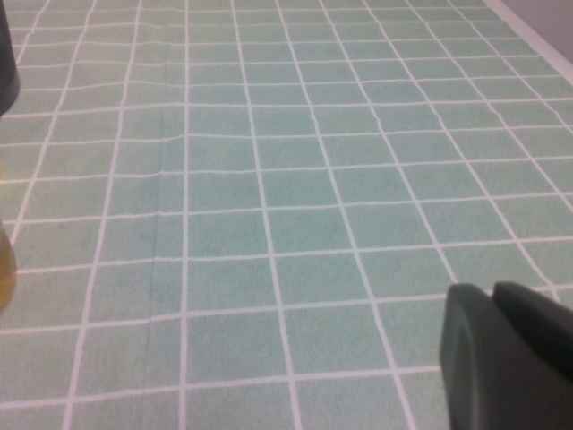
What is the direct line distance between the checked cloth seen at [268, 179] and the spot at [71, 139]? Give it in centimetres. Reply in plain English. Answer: distance from the checked cloth seen at [268, 179] to the spot at [71, 139] is roughly 14.0 centimetres
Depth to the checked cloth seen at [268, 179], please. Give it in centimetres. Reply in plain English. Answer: From where the picture was taken, the checked cloth seen at [268, 179] is about 35.9 centimetres away.
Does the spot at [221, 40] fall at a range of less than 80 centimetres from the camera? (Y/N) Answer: Y
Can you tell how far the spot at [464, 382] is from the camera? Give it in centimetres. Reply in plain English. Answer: The z-distance from the camera to the spot at [464, 382] is 10.5 centimetres.
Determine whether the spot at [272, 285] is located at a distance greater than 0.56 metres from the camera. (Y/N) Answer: N
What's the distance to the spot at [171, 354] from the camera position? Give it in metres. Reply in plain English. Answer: The z-distance from the camera to the spot at [171, 354] is 0.256 metres.
